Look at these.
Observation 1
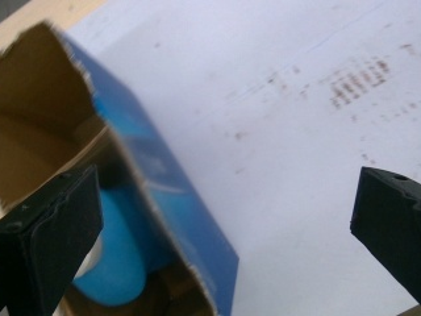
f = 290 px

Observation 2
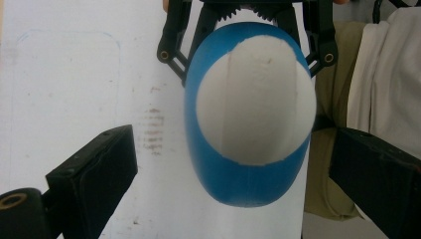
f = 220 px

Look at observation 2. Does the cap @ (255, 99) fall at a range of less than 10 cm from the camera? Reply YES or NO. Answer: YES
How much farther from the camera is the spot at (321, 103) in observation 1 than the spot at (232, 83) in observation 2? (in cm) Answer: 26.5
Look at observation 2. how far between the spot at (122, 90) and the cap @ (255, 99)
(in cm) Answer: 31.1
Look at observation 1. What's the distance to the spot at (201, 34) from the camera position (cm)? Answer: 35.1
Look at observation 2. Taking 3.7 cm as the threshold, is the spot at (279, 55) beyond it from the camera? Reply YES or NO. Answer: YES
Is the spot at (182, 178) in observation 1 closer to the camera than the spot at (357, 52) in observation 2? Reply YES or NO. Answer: YES
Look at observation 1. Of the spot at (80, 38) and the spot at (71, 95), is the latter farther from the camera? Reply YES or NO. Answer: NO
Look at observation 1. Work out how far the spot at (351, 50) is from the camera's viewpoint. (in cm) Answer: 33.2
